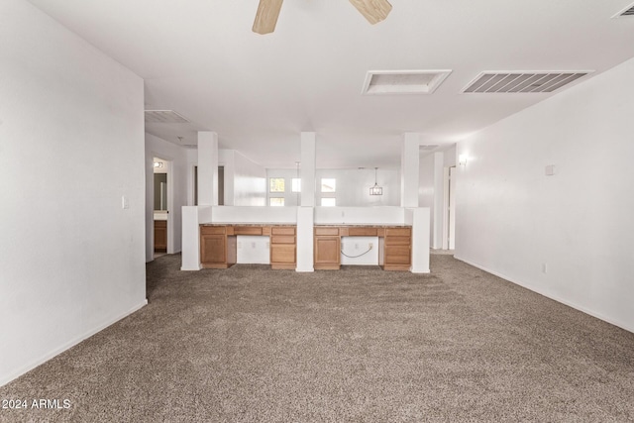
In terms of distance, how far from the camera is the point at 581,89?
3189 mm

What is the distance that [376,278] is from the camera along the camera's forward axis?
450cm

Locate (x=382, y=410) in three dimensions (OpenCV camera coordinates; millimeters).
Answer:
(378, 1142, 1557)

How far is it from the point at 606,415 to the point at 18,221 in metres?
3.89

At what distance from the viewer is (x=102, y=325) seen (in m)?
2.57

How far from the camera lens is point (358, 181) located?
35.2ft

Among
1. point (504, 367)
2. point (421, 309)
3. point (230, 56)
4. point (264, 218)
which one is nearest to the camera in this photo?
point (504, 367)

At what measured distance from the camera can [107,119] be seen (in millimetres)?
2682

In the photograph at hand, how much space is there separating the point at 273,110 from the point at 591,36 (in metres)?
3.53

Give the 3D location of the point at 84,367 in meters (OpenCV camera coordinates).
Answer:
(-1.69, 1.13, 1.97)

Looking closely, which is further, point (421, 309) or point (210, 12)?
point (421, 309)

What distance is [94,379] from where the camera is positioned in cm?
182

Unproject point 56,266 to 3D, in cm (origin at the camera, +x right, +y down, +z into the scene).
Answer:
(-207, 44, 216)

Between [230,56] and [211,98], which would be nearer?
[230,56]

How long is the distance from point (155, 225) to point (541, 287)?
25.2 feet

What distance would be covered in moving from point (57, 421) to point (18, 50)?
241 cm

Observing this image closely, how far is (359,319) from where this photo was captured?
2.86m

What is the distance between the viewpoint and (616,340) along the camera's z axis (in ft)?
7.99

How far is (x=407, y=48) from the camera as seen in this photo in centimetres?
250

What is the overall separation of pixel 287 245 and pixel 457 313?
3.00 metres

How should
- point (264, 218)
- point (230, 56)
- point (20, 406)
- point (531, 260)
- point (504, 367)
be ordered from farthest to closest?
1. point (264, 218)
2. point (531, 260)
3. point (230, 56)
4. point (504, 367)
5. point (20, 406)

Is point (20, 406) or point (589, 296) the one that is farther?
point (589, 296)

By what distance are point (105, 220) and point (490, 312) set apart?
164 inches
